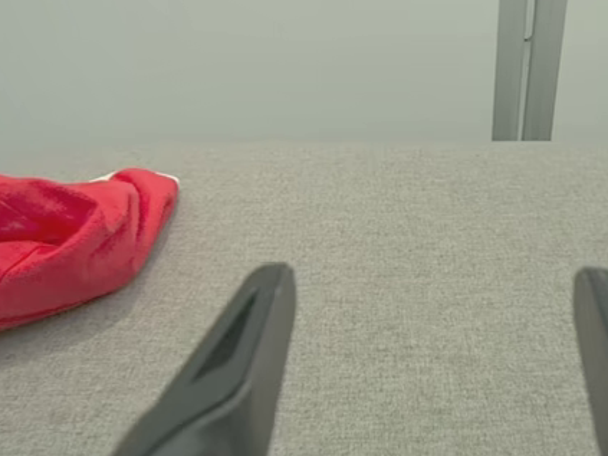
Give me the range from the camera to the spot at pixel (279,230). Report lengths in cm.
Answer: 41.9 centimetres
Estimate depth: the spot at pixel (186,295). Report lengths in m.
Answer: 0.366 metres
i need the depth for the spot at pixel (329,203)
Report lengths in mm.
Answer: 448 millimetres
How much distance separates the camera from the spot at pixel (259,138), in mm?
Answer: 906 millimetres
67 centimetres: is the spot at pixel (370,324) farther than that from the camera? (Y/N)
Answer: N
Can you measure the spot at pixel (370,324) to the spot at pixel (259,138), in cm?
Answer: 60.5 centimetres
